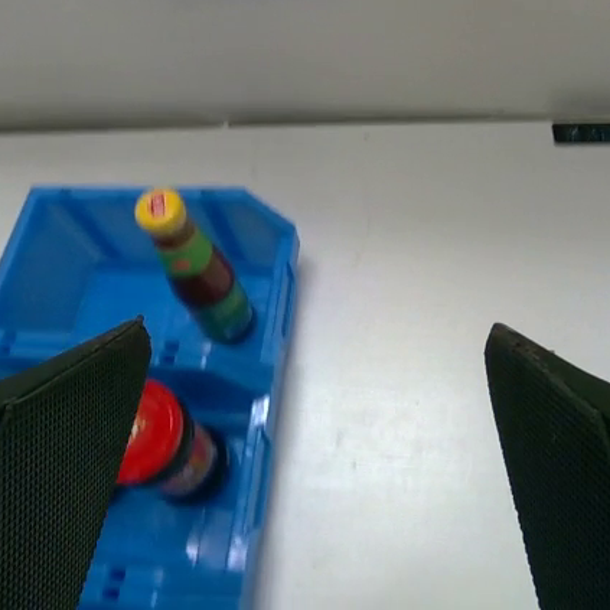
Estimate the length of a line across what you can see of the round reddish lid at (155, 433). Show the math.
Physical size ≈ 5.8 cm
Edge pixels: (142, 483), (168, 391)
Size in pixels = √((168 − 142)² + (483 − 391)²) = 96 px
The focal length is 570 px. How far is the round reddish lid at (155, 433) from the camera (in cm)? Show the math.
Depth = focal length × physical size ÷ size in pixels = 570 × 5.8 ÷ 96 = 34.4 cm
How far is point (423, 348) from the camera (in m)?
0.518
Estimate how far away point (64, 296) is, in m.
0.548
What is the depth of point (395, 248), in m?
0.573
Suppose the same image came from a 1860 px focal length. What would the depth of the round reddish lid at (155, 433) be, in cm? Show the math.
Depth = focal length × physical size ÷ size in pixels = 1860 × 5.8 ÷ 96 = 112.4 cm
